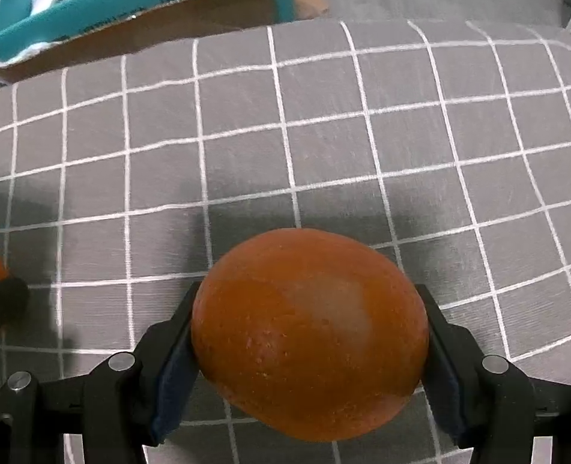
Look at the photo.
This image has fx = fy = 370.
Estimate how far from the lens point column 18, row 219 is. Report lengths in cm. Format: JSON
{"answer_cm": 16.9}
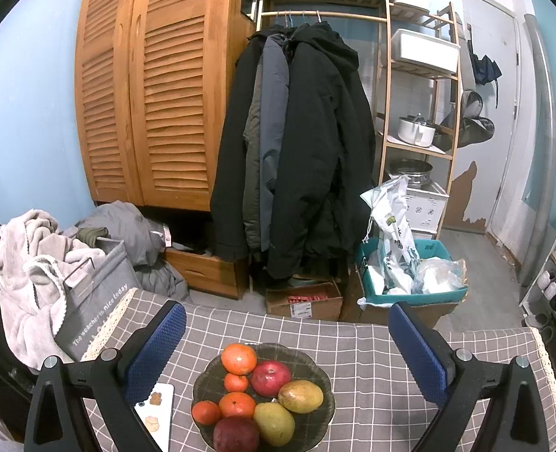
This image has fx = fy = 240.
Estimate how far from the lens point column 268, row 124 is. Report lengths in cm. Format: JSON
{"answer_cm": 59.0}
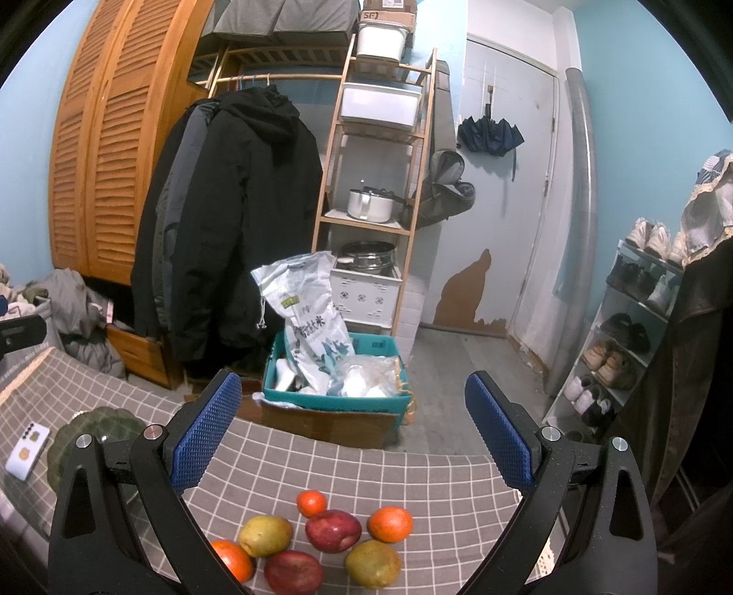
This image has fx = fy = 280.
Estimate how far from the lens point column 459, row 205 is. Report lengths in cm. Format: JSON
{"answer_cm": 81.3}
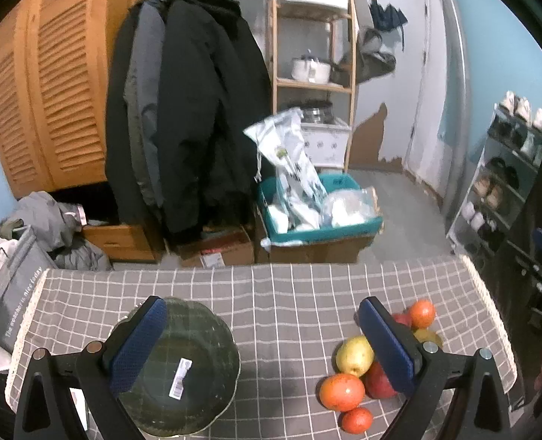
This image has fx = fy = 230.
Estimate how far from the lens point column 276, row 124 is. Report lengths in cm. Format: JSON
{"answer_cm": 58.6}
